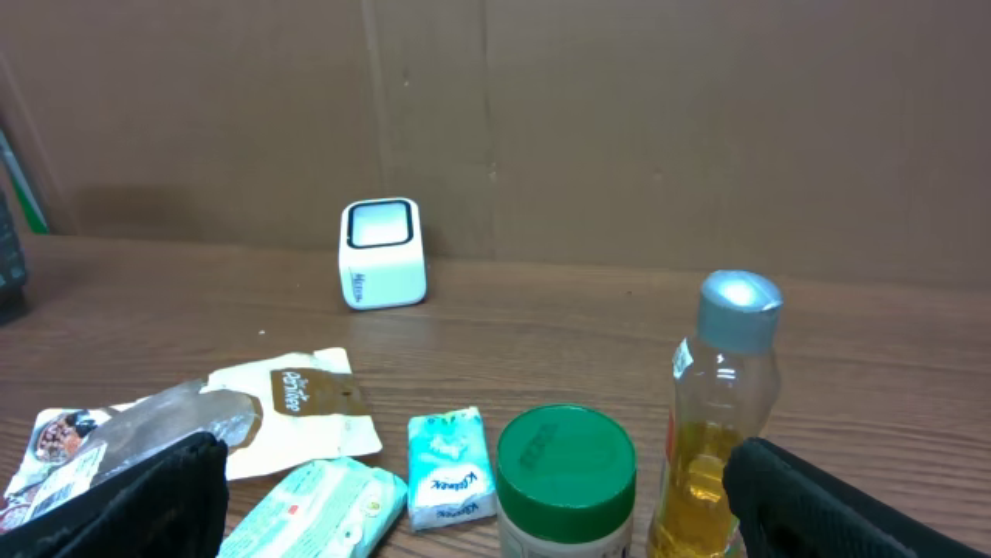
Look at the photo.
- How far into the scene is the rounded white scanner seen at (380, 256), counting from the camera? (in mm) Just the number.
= 525
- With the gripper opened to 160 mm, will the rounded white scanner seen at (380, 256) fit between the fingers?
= yes
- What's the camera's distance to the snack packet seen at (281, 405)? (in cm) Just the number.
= 34.9
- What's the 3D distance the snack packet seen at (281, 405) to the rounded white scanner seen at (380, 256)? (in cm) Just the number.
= 21.0
